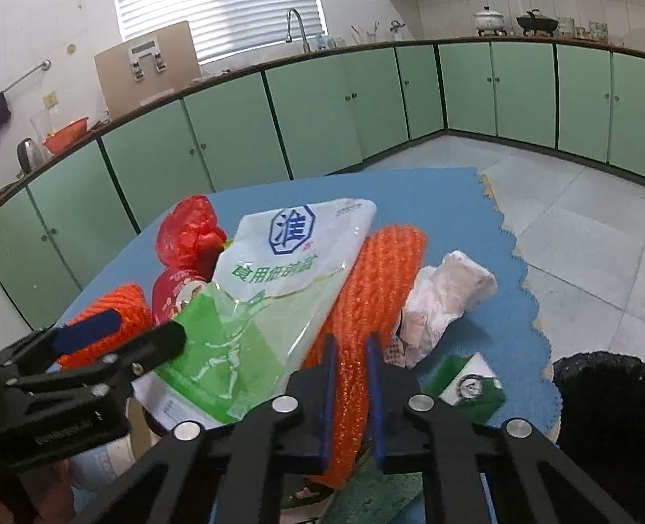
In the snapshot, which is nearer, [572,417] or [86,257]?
[572,417]

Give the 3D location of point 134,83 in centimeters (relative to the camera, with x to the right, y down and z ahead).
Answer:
(-100.0, -91.4, 125.8)

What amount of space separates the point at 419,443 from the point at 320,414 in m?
0.027

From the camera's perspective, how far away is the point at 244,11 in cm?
162.0

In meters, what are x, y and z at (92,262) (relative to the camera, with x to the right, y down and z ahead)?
(-1.155, 0.004, 1.295)

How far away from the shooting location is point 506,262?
0.224m

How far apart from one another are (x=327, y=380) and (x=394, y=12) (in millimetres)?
3103

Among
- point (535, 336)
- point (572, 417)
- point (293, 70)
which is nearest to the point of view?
point (535, 336)

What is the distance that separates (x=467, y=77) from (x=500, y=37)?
0.428m

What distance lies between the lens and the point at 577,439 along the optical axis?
335mm

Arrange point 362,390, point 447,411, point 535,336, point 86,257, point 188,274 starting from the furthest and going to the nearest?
point 86,257 → point 188,274 → point 535,336 → point 362,390 → point 447,411

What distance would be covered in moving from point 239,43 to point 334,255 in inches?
86.62

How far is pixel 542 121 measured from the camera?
152.9 cm

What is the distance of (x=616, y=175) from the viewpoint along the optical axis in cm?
123.2

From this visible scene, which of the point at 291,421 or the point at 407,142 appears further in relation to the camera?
the point at 407,142

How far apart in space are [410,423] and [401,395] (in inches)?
0.45

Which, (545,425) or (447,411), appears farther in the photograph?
(545,425)

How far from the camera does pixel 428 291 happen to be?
0.187 metres

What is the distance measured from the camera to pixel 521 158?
64.71 inches

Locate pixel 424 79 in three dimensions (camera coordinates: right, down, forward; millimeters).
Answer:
(713, -1334, 1969)

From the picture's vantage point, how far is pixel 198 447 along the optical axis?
6.1cm

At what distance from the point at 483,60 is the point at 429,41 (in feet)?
1.489

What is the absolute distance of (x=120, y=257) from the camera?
0.457 metres
